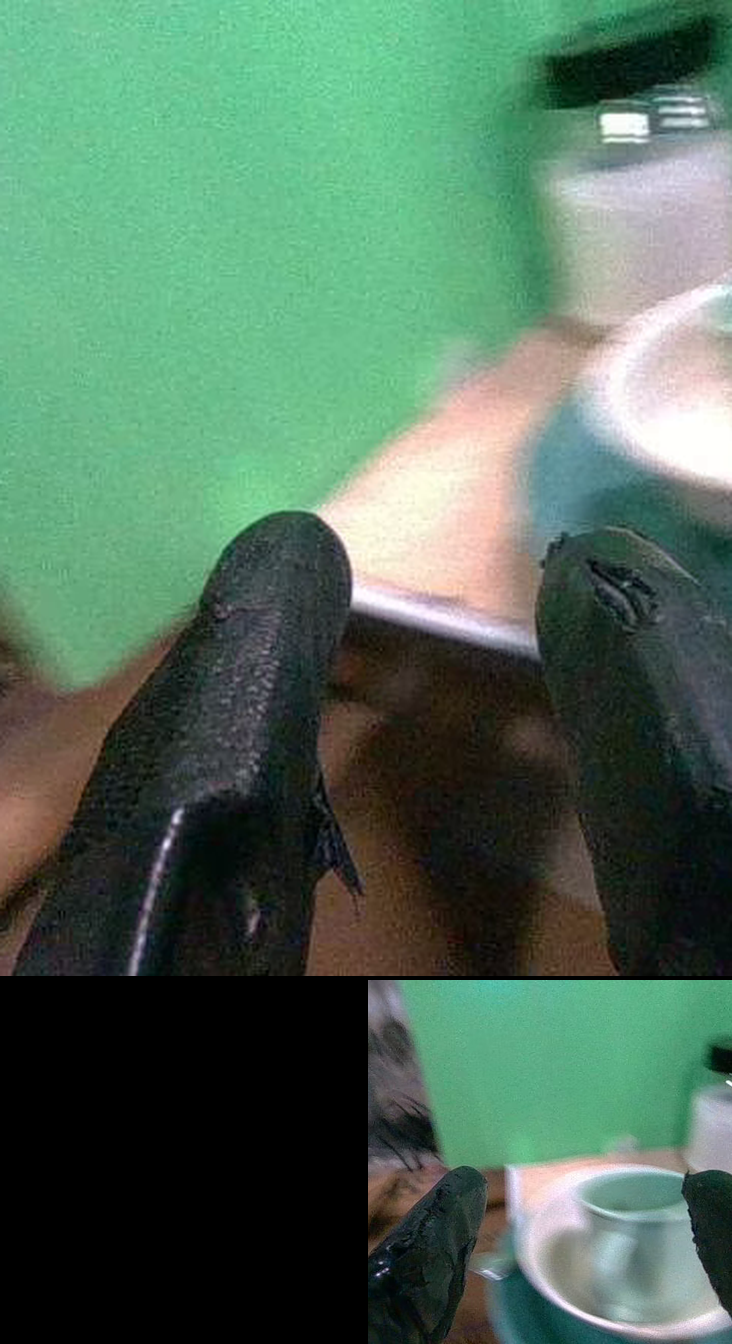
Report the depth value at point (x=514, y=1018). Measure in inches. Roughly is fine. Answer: 13 in
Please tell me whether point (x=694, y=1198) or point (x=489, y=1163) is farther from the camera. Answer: point (x=489, y=1163)
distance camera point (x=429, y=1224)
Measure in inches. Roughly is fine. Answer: 3 in
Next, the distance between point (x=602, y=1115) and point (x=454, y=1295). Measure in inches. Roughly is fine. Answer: 13 in
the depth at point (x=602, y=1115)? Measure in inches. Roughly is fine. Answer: 15 in
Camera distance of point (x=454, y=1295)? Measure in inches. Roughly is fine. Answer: 3 in
